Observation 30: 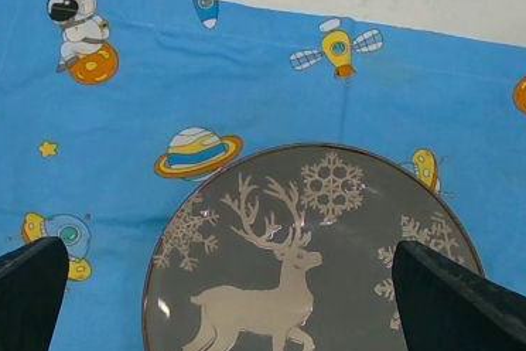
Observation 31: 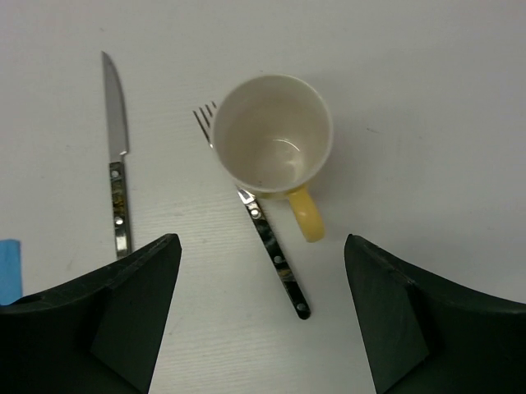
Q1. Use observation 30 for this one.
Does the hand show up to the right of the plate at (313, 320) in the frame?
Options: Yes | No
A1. No

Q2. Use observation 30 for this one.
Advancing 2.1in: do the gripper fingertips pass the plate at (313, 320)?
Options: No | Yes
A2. No

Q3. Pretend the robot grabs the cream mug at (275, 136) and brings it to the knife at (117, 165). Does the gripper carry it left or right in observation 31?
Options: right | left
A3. left

